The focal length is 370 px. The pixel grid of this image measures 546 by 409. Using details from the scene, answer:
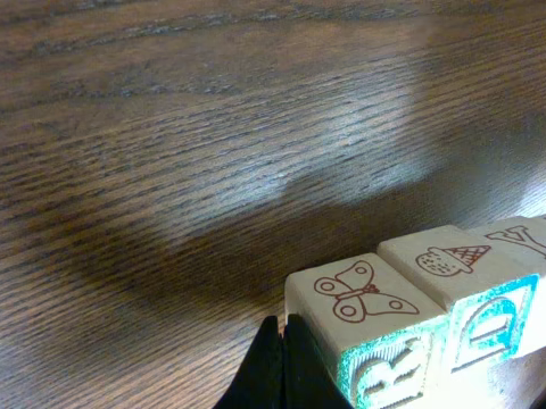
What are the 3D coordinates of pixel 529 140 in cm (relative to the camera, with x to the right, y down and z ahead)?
(10.6, -2.7, 14.8)

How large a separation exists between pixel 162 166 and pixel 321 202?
0.044 meters

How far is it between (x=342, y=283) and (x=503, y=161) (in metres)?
0.094

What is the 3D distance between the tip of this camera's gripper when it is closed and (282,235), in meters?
0.026

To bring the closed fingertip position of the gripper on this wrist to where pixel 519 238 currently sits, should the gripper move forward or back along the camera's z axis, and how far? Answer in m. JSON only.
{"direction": "forward", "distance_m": 0.018}

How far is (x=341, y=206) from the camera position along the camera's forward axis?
0.346ft

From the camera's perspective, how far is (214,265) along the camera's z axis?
0.090m

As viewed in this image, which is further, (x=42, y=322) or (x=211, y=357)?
(x=211, y=357)

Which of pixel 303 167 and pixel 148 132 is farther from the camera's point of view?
pixel 303 167

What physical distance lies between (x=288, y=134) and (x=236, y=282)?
40mm

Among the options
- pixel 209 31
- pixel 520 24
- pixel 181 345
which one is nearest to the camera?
pixel 209 31

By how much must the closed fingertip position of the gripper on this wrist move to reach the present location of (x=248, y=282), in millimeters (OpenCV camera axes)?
(-9, -13, 2)

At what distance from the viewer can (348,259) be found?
10.6 centimetres

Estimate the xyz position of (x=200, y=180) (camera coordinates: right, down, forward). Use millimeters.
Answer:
(-16, -5, 82)

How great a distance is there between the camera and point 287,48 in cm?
8.2

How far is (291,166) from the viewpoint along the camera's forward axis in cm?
9.2

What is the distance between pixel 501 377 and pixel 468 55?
0.210 m

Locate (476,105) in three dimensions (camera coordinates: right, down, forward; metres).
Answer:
(0.069, -0.034, 0.121)

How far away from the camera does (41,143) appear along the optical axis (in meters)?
0.065

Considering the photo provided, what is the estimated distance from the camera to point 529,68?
5.15 inches

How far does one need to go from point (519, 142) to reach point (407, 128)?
69mm

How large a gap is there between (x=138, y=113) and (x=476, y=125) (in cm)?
11.1

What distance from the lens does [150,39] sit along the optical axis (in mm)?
68

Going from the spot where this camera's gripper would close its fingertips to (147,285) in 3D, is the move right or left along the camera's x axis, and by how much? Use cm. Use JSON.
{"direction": "left", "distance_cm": 3.1}

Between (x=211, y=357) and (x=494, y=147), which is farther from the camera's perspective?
(x=494, y=147)

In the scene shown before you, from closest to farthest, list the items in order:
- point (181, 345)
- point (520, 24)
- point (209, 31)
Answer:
point (209, 31), point (181, 345), point (520, 24)

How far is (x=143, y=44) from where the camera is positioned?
0.222ft
